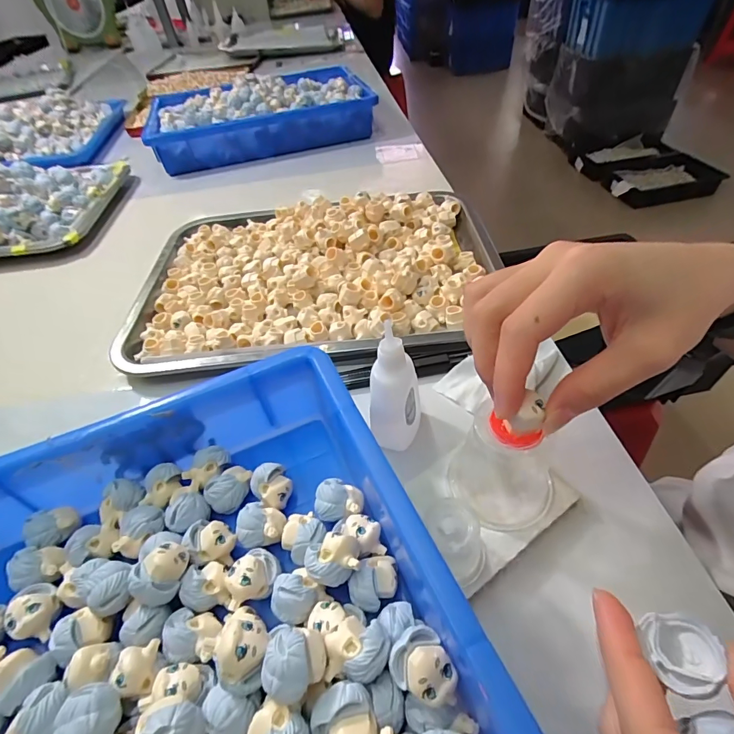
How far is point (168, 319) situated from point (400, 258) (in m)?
0.22

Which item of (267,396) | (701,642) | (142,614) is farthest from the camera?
(267,396)

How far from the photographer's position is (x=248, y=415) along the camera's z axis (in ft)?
0.91

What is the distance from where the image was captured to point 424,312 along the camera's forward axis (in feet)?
1.16

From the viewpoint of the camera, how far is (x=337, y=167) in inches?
25.74

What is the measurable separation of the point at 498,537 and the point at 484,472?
38 mm

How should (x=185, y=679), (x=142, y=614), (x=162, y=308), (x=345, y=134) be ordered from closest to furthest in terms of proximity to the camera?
(x=185, y=679)
(x=142, y=614)
(x=162, y=308)
(x=345, y=134)

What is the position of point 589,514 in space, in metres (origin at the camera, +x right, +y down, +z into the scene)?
(0.129, 0.086, 0.241)

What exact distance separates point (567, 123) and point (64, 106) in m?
2.35

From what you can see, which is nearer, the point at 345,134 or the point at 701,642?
the point at 701,642

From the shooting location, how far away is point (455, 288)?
369 millimetres

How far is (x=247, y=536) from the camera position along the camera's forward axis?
228mm

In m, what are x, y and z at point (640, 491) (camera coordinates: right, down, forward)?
(0.162, 0.074, 0.246)

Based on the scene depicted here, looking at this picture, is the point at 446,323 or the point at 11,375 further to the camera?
the point at 11,375

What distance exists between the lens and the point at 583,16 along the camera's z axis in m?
1.96

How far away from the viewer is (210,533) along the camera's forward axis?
0.755 feet

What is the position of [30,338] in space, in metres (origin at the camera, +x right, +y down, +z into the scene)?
(-0.442, -0.038, 0.545)

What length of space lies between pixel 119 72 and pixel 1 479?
5.439 ft

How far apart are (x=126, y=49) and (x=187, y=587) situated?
1.75 m

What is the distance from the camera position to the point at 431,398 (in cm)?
31.2

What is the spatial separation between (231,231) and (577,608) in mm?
466

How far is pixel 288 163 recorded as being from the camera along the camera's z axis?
0.67 m

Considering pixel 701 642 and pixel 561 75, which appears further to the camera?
pixel 561 75
